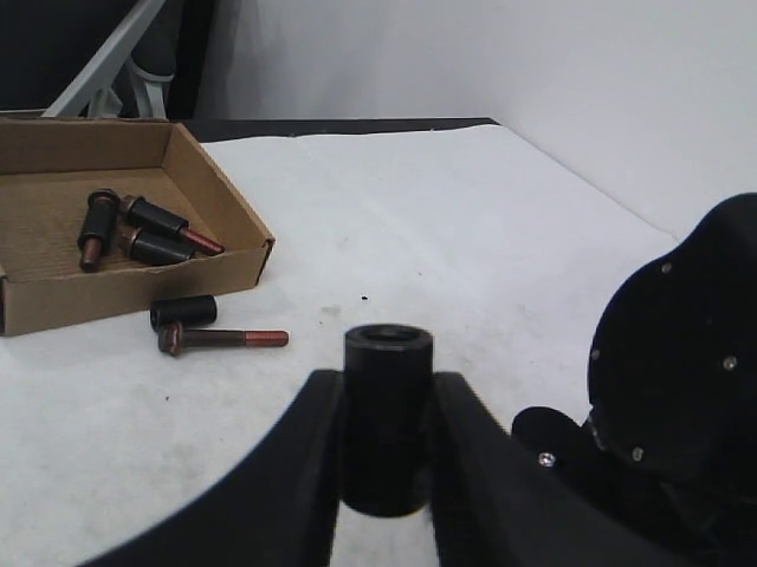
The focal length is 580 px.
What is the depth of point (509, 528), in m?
0.066
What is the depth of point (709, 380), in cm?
14.9
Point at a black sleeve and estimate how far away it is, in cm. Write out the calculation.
Pixel: (388, 356)
Edge pixels: (383, 517), (389, 324)
Span in pixels = sqrt((389 - 383)^2 + (517 - 324)^2) = 193 px
Actual span ≈ 3.6 cm
Depth = focal length * actual span / span in pixels = 580 * 3.6 / 193 = 10.8 cm
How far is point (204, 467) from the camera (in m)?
0.282
